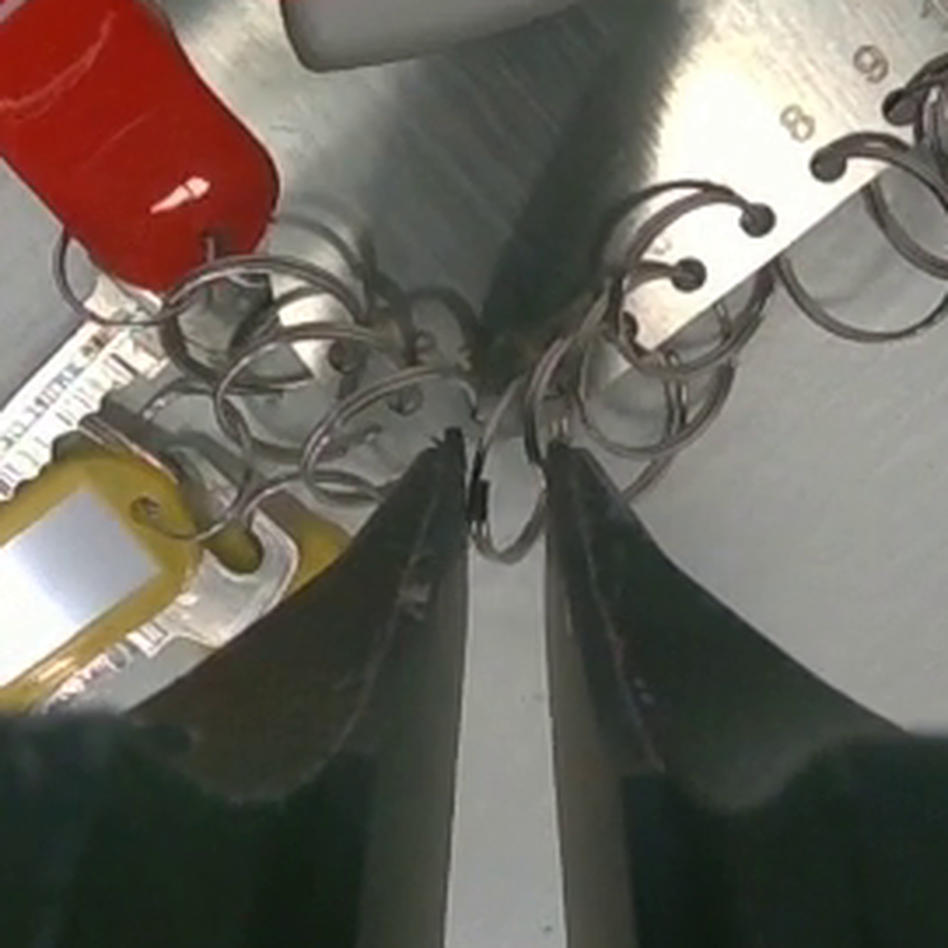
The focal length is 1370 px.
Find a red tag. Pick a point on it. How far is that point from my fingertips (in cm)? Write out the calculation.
Where the fingertips would meet: at (502, 477), depth ≈ 14.9 cm
Red tag: at (78, 85), depth ≈ 14.8 cm
Forward = object depth - fingertip depth = 14.8 - 14.9 = -0.1 cm
Right of the fingertips ≈ -4.6 cm
Down from the fingertips ≈ -4.3 cm
Straight-line distance = √(forward² + right² + down²) = √((-0.1)² + (-4.6)² + (-4.3)²) = 6.3 cm
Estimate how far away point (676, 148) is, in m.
0.155
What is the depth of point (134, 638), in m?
0.171
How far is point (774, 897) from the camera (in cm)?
4.2
